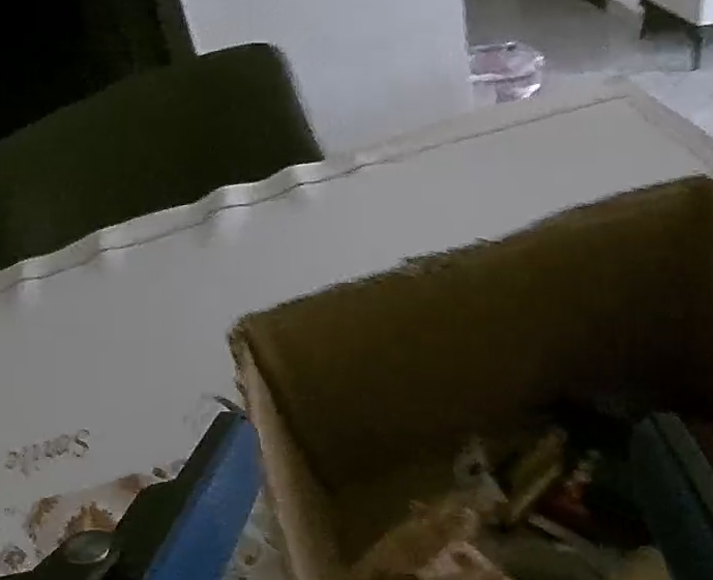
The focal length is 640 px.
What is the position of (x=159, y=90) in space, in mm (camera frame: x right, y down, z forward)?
(-204, -197, 603)

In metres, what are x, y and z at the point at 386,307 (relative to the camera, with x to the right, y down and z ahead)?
(0.012, 0.007, 0.266)

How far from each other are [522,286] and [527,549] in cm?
13.6

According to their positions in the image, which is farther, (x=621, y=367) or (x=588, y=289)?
(x=621, y=367)

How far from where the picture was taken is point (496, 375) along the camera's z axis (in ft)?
1.025

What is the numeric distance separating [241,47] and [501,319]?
17.82 inches

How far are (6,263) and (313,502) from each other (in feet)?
1.617

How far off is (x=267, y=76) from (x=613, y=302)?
17.40 inches

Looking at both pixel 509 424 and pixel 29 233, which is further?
pixel 29 233

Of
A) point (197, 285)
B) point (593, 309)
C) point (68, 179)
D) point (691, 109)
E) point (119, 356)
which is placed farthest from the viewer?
point (691, 109)

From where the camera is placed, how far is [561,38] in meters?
2.390

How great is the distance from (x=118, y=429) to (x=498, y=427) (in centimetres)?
26.3

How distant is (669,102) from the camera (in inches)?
74.49

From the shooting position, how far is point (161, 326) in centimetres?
49.2

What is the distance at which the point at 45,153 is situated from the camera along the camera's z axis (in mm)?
590

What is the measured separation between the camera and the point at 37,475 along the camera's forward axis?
1.332 ft

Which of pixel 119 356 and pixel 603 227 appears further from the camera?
pixel 119 356

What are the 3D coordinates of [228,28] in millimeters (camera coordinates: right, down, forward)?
(-279, -534, 1227)

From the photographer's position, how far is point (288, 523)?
194 millimetres

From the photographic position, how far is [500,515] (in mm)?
306

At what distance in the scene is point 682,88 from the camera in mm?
1940

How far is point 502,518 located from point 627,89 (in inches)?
19.98

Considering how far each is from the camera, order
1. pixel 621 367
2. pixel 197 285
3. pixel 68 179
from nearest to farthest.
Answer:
pixel 621 367 → pixel 197 285 → pixel 68 179
